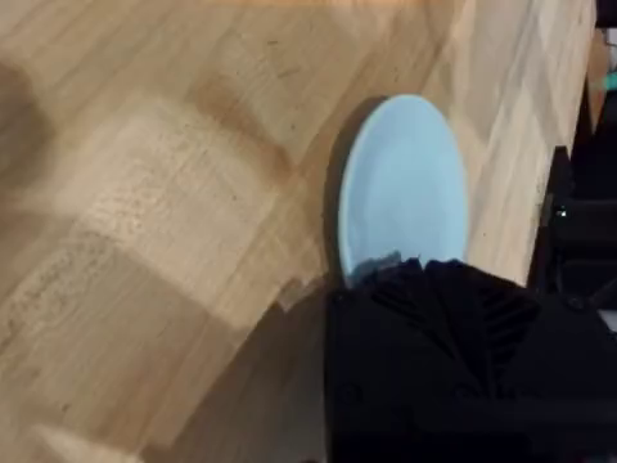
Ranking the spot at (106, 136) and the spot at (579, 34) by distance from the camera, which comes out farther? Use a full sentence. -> Seen from the camera, of the spot at (106, 136) and the spot at (579, 34) the further one is the spot at (579, 34).
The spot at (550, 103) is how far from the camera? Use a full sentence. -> The distance between the lens and the spot at (550, 103) is 0.499 m.
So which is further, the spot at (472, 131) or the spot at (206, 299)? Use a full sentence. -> As for the spot at (472, 131) and the spot at (206, 299), the farther away is the spot at (472, 131).
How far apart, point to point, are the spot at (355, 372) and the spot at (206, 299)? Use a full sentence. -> Taking depth into account, the spot at (355, 372) and the spot at (206, 299) are 0.048 m apart.
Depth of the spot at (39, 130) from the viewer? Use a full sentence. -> The depth of the spot at (39, 130) is 0.101 m.
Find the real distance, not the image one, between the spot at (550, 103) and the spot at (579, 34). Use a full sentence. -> Taking depth into account, the spot at (550, 103) and the spot at (579, 34) are 0.217 m apart.
